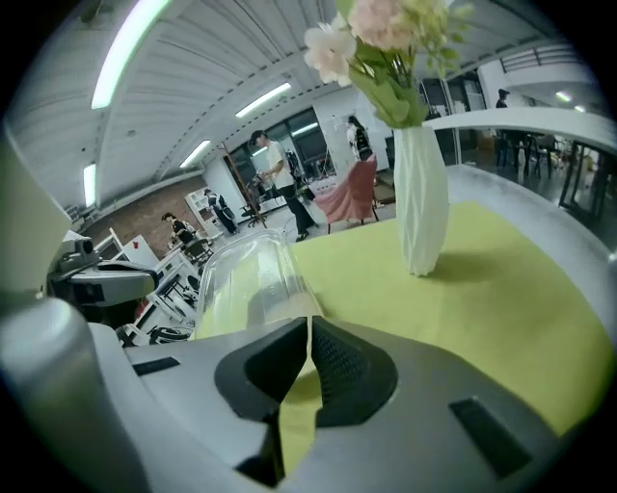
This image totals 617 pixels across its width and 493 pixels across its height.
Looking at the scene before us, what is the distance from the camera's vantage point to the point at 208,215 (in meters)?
4.443

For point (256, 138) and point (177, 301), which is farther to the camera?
point (256, 138)

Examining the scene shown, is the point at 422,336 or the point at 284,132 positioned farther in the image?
the point at 284,132

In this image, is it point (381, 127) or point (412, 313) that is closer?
point (412, 313)

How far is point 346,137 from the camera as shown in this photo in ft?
10.335

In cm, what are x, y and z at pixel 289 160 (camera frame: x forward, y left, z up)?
(187.2, 27.1, 120.7)

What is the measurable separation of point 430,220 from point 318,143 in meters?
4.691

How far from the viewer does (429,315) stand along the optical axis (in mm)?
162

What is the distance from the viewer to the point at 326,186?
4224 millimetres

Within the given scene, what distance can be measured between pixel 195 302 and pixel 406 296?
6.863 feet

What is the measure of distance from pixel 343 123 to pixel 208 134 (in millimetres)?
3380

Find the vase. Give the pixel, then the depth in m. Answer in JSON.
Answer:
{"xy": [422, 197], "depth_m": 0.141}

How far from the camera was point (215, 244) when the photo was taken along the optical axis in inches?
131.47

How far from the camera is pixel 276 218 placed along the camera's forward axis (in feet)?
13.111

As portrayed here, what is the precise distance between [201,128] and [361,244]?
3914 mm

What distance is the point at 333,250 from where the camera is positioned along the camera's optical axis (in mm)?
371

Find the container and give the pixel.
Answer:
(250, 282)

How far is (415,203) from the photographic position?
0.151 metres

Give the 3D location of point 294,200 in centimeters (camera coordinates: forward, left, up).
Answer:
(209.6, 21.4, 66.9)
